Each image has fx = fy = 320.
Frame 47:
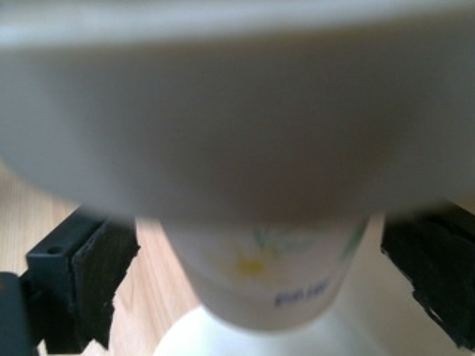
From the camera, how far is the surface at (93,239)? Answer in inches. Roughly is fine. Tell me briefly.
Roughly 3 inches from the viewpoint.
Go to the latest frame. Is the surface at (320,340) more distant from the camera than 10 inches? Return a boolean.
false
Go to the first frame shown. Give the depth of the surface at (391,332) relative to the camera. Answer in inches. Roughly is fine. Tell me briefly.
Around 7 inches.
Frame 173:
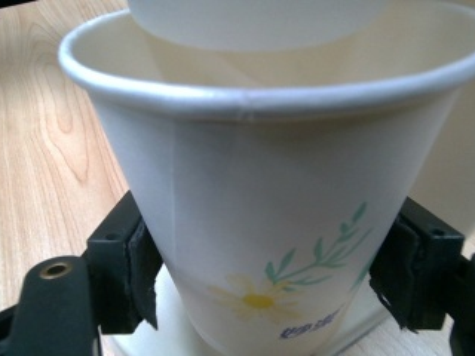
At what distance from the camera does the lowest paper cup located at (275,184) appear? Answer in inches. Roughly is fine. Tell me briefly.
2 inches or so.
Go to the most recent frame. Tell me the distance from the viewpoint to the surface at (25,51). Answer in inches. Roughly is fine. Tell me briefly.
Close to 11 inches.
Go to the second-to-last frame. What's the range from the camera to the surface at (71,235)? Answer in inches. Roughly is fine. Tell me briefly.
About 3 inches from the camera.
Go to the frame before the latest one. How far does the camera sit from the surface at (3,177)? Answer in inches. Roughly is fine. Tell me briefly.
The camera is 13 inches from the surface at (3,177).
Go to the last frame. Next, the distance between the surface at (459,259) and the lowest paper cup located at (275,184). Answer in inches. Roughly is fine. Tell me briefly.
My estimate is 2 inches.
